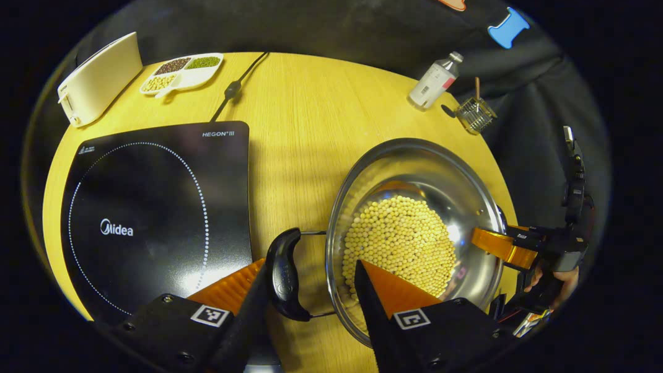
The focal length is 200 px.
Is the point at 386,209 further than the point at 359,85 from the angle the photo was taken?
No

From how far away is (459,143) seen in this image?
381 millimetres

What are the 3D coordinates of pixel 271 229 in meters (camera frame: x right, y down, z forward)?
(-0.060, 0.049, 0.188)

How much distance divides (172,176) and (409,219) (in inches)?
10.16

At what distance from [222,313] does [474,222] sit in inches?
11.47

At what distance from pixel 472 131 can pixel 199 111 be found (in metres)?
0.608

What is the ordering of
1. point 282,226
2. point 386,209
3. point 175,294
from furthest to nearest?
point 386,209 → point 282,226 → point 175,294

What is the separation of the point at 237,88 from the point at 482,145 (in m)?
0.603

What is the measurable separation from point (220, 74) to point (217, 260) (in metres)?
0.346

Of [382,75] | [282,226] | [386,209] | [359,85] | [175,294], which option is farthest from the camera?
[382,75]

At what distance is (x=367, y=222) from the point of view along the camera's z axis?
0.209m

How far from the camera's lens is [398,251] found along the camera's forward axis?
0.203 metres

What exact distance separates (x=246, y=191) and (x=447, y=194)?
23.8 cm

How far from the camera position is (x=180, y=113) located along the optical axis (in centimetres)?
20.8

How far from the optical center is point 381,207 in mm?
220

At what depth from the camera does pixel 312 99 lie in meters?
0.292

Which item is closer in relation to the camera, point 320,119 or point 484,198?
point 484,198

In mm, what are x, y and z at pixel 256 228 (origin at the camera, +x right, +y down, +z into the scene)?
(-74, 48, 184)

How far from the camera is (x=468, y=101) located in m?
0.397

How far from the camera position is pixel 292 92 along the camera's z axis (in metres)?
0.287

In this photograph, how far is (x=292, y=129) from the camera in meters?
0.251

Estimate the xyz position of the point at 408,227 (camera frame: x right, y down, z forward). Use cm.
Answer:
(9.2, 5.5, 21.9)

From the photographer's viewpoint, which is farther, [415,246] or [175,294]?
[415,246]
